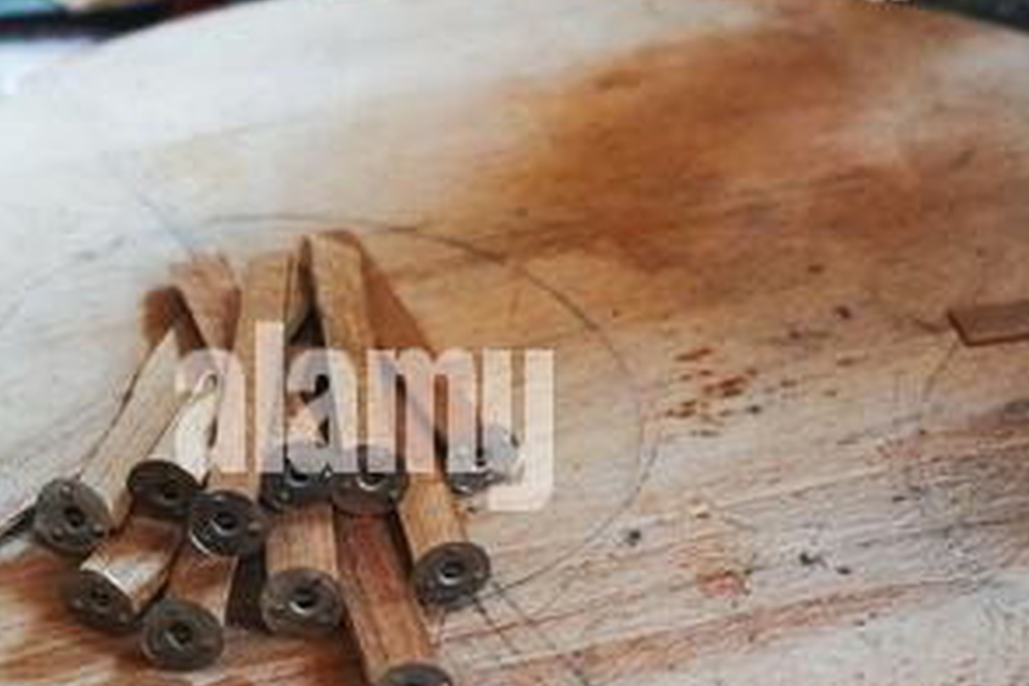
The vector from the bundle of wooden wicks at column 250, row 495 to the wooden wick stick at column 246, row 418 has a length of 2.4 cm.
The width of the wooden wick stick at column 246, row 418 is 1.3 cm.
Relative to the camera, the wooden wick stick at column 246, row 418 sits at a depth of 54.0 cm.
